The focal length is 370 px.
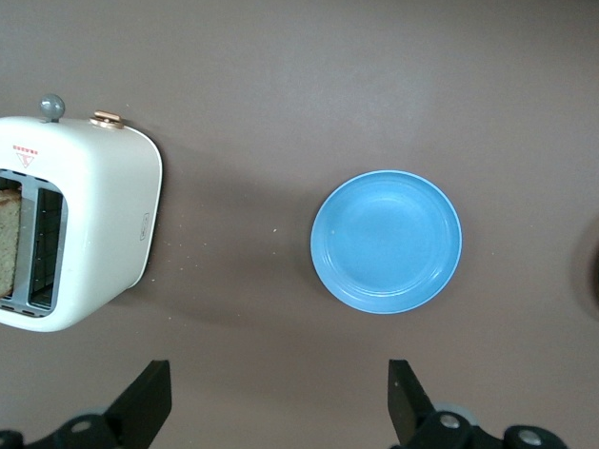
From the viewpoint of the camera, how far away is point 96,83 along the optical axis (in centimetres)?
49.2

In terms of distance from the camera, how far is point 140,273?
521mm

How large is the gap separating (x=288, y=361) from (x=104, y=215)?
339 millimetres

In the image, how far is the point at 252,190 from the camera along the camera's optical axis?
1.672 feet

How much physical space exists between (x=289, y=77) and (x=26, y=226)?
341 mm

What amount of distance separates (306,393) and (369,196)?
32.3cm

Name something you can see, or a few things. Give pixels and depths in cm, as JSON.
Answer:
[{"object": "blue plate", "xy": [386, 242], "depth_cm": 50.6}, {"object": "white toaster", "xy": [92, 235], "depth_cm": 37.7}]

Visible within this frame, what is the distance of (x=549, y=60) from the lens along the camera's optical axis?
1.481ft

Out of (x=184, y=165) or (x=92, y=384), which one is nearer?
(x=184, y=165)

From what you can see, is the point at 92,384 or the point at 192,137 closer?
the point at 192,137

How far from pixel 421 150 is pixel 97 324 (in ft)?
1.783

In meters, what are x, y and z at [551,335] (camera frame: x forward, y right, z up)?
(0.527, 0.368, -0.162)

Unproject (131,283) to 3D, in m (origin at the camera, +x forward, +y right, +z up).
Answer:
(0.517, -0.235, -0.083)

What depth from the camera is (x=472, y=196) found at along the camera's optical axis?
19.37 inches

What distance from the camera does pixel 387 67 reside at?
1.527ft

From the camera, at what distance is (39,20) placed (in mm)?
480

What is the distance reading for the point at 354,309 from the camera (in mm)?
537
